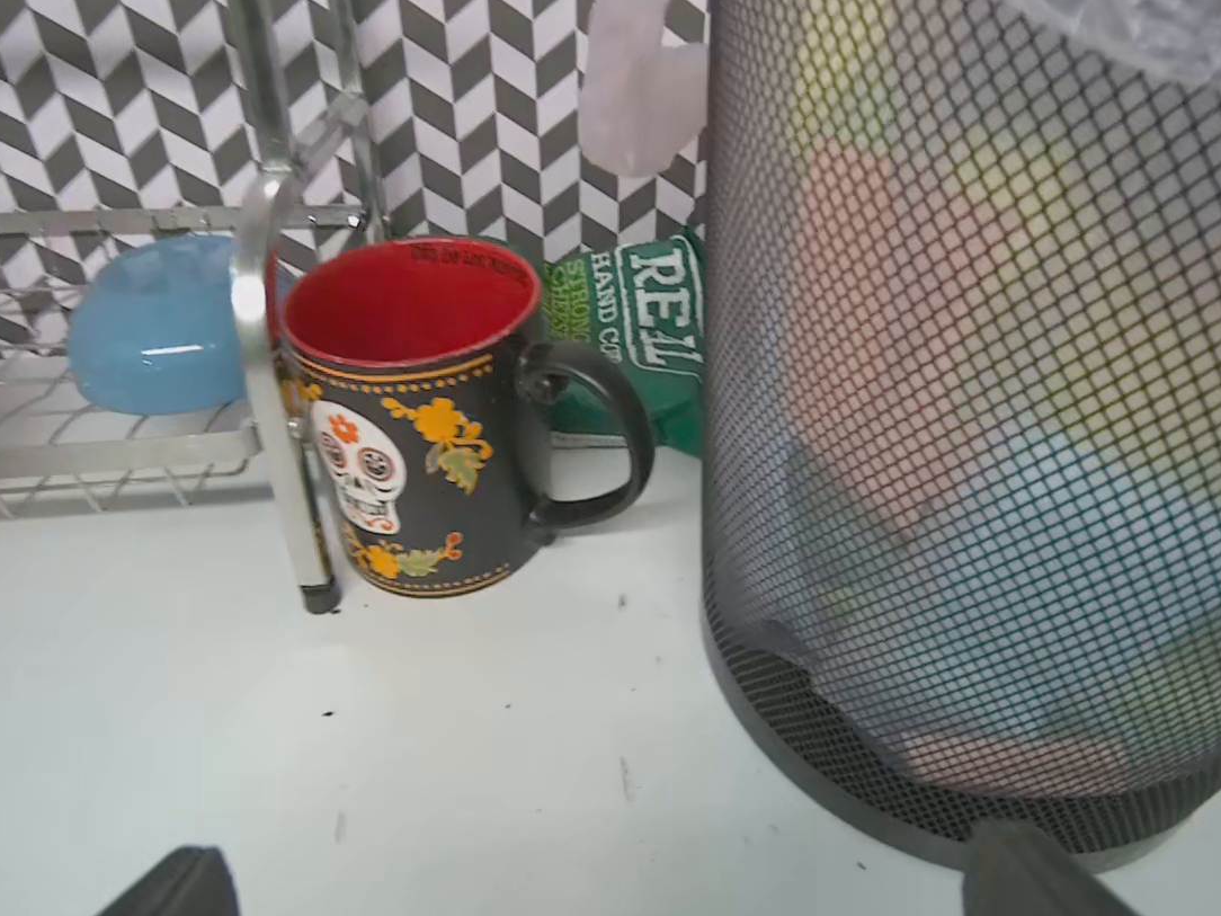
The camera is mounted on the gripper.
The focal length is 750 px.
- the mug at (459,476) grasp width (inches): 4
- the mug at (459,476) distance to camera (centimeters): 28
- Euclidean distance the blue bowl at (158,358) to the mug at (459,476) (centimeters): 15
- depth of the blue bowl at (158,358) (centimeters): 32
